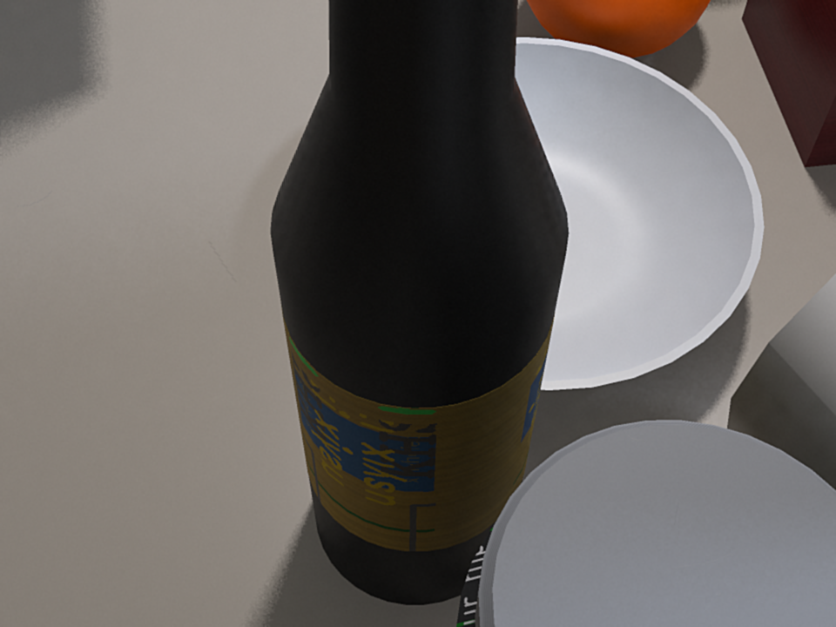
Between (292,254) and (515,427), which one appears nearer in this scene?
(292,254)

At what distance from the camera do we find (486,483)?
273mm

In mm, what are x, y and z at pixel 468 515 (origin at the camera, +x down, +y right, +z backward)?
(50, 12, -284)

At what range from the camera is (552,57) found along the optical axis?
415mm

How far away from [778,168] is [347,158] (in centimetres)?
27.0

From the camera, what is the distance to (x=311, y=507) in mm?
345

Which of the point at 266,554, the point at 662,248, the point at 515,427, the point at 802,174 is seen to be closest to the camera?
the point at 515,427

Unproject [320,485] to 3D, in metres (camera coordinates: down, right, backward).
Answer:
(0.044, -0.025, -0.291)

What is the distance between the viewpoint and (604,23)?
41.4 cm

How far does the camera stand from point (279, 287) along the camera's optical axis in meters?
0.233

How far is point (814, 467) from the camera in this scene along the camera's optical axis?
24.2 centimetres

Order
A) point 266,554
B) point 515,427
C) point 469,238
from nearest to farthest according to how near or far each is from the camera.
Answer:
point 469,238
point 515,427
point 266,554

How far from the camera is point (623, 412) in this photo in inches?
14.34

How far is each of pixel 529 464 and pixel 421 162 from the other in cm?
18.1

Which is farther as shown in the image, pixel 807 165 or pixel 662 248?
pixel 807 165

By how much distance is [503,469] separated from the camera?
275 mm

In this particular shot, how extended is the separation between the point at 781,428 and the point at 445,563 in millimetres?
101

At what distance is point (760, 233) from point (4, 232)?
0.844 ft

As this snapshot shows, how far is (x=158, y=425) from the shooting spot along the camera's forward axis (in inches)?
14.18

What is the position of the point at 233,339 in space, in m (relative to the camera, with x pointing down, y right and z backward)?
(0.008, -0.061, -0.379)

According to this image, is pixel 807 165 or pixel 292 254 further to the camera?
pixel 807 165

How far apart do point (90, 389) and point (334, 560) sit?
0.331 feet

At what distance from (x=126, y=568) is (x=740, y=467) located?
20.8 cm
